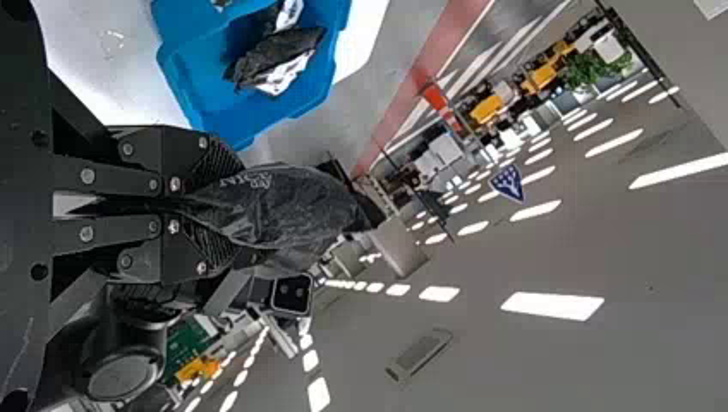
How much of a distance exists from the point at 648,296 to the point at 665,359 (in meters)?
0.712

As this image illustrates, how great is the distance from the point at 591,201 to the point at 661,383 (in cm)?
317.4

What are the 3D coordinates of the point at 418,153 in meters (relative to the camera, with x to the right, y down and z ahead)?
(1.396, -1.329, 9.689)

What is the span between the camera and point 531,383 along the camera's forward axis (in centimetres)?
282.2

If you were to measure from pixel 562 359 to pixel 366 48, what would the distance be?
2.968 m

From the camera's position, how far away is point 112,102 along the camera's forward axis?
18.19 inches

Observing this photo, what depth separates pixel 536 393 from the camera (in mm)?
2702

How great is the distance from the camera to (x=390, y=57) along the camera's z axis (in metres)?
3.325

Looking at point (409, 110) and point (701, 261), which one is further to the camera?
point (409, 110)

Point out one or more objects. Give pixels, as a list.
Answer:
- packet (292, 206)

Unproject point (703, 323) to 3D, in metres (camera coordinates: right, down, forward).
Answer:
(2.156, 0.759, 2.346)

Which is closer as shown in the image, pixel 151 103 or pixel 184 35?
pixel 184 35

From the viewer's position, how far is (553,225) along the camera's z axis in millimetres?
4902

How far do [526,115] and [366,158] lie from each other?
5.101m

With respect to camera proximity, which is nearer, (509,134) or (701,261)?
(701,261)

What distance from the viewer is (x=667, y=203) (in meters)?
3.775

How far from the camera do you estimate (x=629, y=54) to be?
880.2cm

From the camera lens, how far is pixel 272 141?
3.317 m
